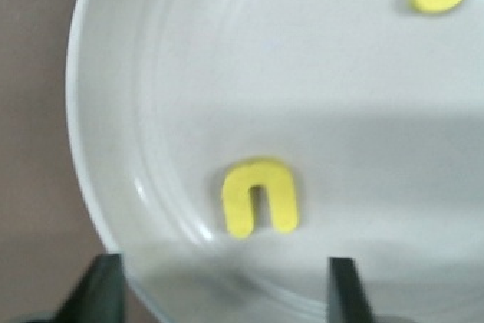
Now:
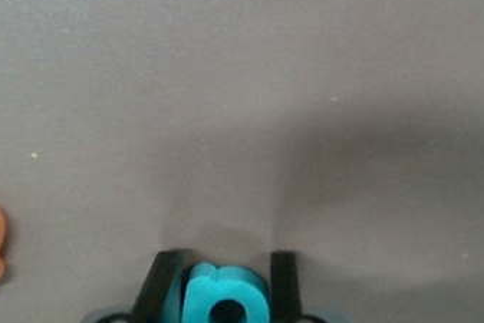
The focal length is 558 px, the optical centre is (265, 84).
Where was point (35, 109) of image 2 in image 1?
out of view
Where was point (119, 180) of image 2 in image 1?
out of view
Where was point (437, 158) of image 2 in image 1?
out of view
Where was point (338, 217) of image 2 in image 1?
out of view
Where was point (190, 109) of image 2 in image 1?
out of view
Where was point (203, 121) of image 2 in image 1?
out of view
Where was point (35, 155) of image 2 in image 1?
out of view
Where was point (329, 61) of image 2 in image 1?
out of view
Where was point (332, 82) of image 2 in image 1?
out of view
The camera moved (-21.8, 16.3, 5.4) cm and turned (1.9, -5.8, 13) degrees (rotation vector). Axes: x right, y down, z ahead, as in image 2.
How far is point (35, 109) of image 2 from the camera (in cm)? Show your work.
Match in image 1: out of view, so can't triangulate
Depth ~ 16.1 cm
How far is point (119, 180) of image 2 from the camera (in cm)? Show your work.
Match in image 1: out of view, so can't triangulate
Depth ~ 16.2 cm
